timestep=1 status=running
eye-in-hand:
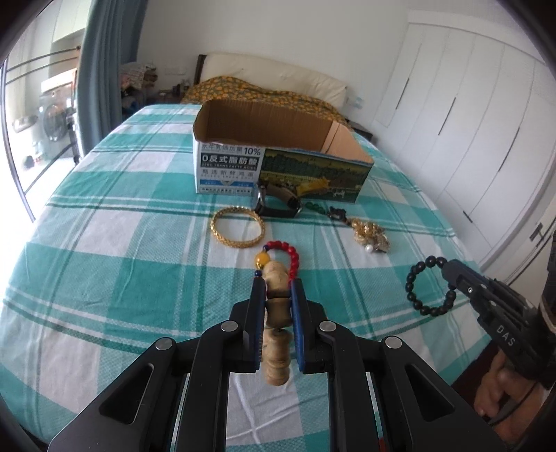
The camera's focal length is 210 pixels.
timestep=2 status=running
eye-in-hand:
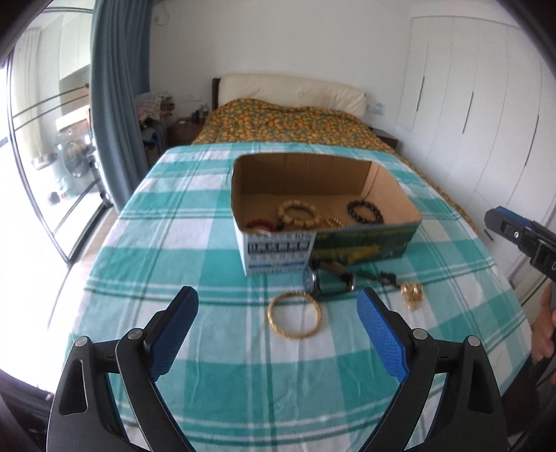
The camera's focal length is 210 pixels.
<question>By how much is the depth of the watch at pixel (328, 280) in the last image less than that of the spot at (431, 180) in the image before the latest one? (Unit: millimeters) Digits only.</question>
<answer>1455</answer>
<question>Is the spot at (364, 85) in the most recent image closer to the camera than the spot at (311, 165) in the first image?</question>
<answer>no</answer>
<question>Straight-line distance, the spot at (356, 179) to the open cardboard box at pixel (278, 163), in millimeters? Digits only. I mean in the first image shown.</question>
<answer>137</answer>
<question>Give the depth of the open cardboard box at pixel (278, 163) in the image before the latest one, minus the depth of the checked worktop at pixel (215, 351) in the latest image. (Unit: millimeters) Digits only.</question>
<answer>75</answer>
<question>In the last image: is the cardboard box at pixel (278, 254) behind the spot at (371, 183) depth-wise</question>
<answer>no</answer>
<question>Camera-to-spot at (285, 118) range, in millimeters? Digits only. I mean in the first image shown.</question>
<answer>418</answer>
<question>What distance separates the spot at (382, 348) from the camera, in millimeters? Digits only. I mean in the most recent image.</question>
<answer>75</answer>
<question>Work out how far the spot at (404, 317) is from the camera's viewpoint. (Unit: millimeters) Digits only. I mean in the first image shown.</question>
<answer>218</answer>
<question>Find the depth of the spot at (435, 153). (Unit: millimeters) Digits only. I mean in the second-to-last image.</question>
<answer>1645</answer>
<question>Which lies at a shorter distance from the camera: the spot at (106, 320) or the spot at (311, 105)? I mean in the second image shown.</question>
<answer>spot at (106, 320)</answer>
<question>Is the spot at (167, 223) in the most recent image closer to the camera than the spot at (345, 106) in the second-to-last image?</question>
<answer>yes</answer>
